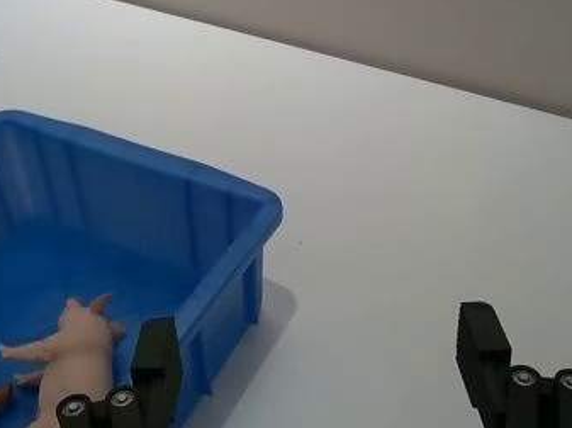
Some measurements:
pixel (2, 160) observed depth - 37.4 cm
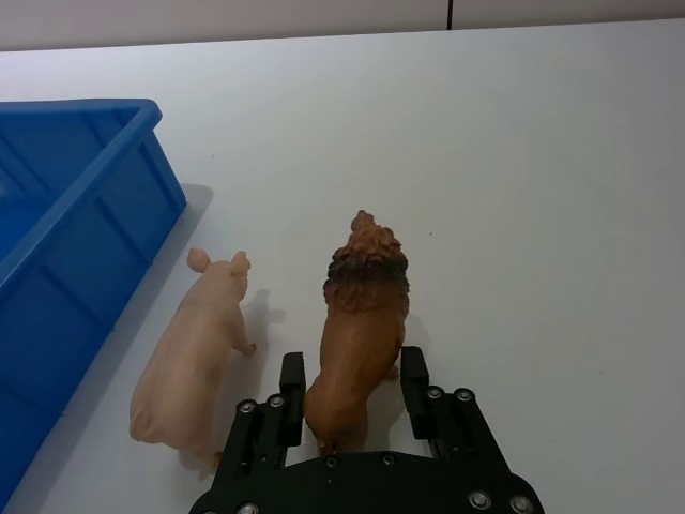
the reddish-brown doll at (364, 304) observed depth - 15.6 cm
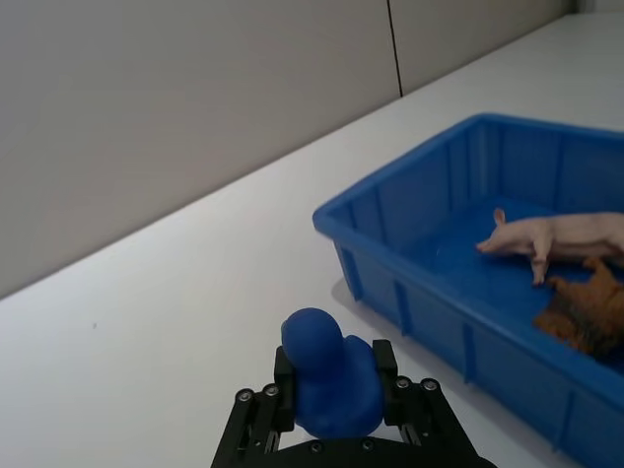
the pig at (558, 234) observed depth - 23.5 cm
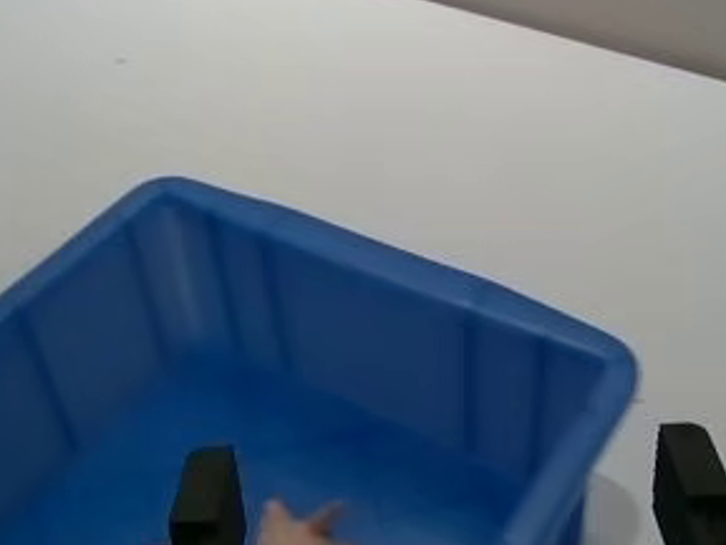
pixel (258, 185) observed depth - 45.9 cm
